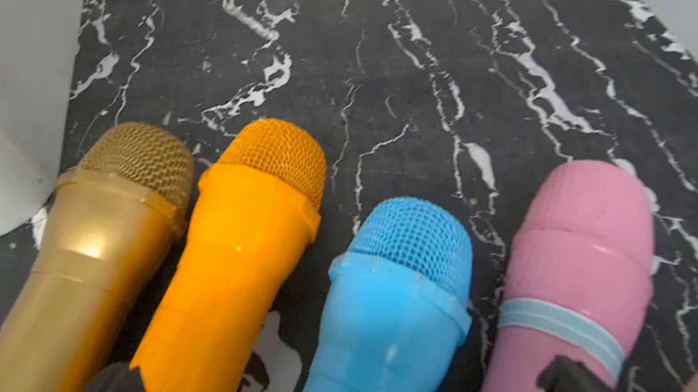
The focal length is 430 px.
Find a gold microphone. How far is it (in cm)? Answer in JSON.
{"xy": [115, 225], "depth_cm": 15.1}
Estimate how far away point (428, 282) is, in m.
0.129
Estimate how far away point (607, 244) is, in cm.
14.1
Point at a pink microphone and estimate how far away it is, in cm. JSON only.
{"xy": [578, 287], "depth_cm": 13.6}
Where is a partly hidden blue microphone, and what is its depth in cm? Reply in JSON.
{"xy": [395, 319], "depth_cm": 12.6}
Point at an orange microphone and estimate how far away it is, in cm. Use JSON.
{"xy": [255, 220], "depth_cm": 14.6}
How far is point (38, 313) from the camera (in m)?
0.136
